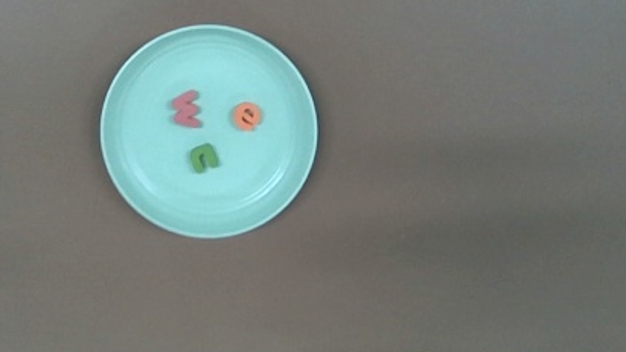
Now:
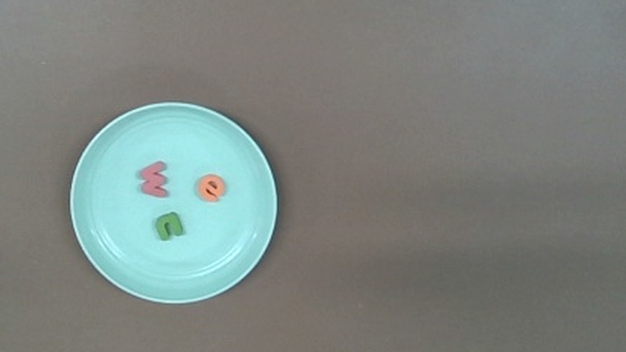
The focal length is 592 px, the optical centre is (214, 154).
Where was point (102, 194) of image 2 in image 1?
[133, 126]
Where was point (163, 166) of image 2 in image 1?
[196, 95]
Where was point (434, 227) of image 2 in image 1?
[481, 151]
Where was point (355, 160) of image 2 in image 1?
[398, 82]
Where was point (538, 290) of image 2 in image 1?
[589, 213]
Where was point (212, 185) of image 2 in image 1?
[248, 113]
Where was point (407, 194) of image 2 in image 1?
[453, 116]
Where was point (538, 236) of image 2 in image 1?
[590, 157]
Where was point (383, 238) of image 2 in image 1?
[427, 164]
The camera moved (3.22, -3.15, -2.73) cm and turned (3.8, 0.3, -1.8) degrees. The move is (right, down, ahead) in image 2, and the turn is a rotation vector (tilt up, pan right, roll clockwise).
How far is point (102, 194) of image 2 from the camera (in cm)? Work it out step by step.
Match in image 1: (133, 126)
Lens distortion: small
With the camera's turn undone = (133, 126) rotated by (-3.8, -0.3, 1.8) degrees = (130, 163)
Disparity in y = 163 - 194 = -31 px
Pixels from centre = 163 - 154 = 9 px
Depth = (focal length · move down - pixels from centre · move ahead) / disparity = (592 · (-3.15) - 9 · (-2.73)) / (-31) = (-1864.8 - (-24.57)) / (-31) = -1840.23 / (-31) = 59.4 cm
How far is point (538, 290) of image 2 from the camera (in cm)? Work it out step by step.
Match in image 1: (589, 213)
Lens distortion: small
With the camera's turn undone = (589, 213) rotated by (-3.8, -0.3, 1.8) degrees = (586, 265)
Disparity in x = 586 - 538 = 48 px
Pixels from centre = 586 - 214 = 372 px
Depth = (focal length · move right - pixels from centre · move ahead) / disparity = (592 · 3.22 - 372 · (-2.73)) / 48 = (1906.24 - (-1015.56)) / 48 = 2921.8 / 48 = 60.9 cm
